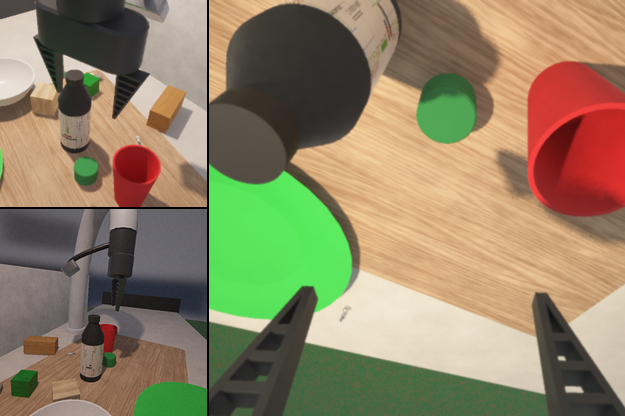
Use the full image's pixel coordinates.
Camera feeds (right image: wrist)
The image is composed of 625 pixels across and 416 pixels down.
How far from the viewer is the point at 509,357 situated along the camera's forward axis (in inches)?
20.26

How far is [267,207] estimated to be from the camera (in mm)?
368

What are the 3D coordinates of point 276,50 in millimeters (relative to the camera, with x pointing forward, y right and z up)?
(137, -51, 57)

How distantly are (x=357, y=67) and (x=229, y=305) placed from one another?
41.6 centimetres

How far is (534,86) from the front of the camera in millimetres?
253

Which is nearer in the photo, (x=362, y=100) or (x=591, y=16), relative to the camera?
(x=362, y=100)

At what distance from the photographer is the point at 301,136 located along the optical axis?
142mm

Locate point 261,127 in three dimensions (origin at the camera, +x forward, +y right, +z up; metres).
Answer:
(0.119, -0.048, 0.025)

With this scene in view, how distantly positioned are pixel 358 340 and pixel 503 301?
0.22m

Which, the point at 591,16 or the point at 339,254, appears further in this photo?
the point at 339,254

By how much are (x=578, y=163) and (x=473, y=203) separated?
0.376ft

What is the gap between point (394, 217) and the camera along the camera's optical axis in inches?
14.31

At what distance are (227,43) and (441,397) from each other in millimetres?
2386

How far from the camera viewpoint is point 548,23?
0.780 ft

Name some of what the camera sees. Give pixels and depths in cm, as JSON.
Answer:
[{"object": "cup", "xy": [589, 144], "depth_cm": 25.2}, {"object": "plate", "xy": [245, 238], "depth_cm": 40.1}, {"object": "cylinder", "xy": [446, 108], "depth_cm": 25.3}, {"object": "bolt", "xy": [344, 312], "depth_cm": 46.9}, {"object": "bottle", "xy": [295, 83], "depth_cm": 13.5}]

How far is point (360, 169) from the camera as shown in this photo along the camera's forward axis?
0.33 meters

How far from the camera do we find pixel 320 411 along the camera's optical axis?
2.57 meters
